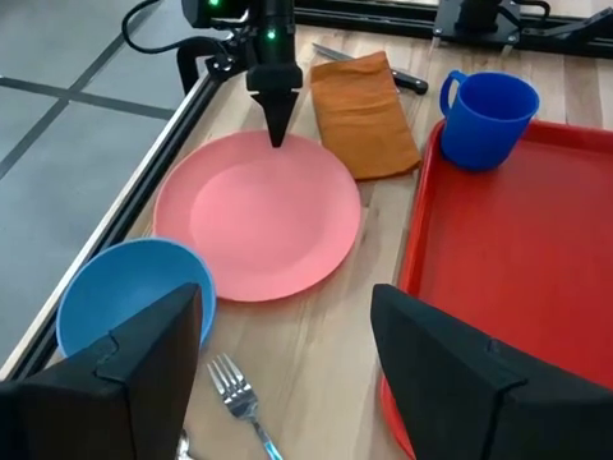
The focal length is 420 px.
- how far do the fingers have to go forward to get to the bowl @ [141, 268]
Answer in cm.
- 30.2 cm
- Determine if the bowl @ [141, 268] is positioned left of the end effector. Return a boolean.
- True
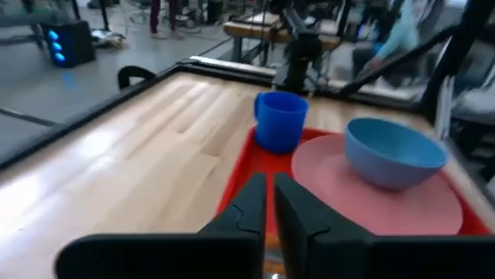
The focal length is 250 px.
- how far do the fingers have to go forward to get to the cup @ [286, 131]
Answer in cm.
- 32.0 cm
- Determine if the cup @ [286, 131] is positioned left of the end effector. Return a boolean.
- False
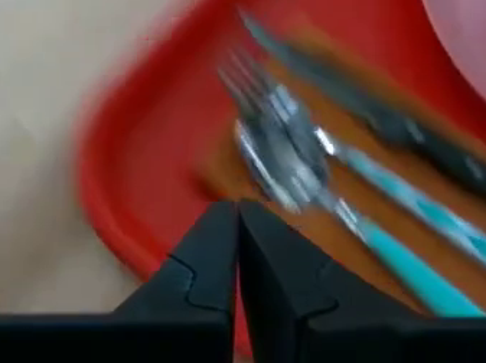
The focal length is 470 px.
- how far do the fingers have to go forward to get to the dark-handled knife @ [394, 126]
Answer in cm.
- 16.8 cm
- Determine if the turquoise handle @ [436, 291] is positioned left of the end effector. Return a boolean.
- False
